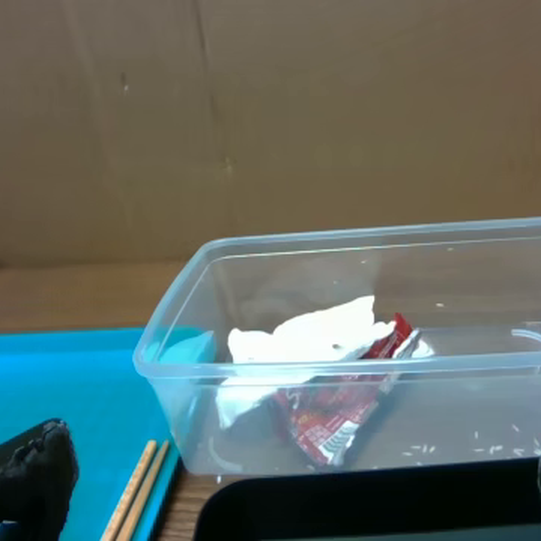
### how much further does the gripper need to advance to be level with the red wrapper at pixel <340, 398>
Roughly 15.2 centimeters

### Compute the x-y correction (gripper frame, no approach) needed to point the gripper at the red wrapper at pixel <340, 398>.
1.9 centimeters to the right / 11.3 centimeters down

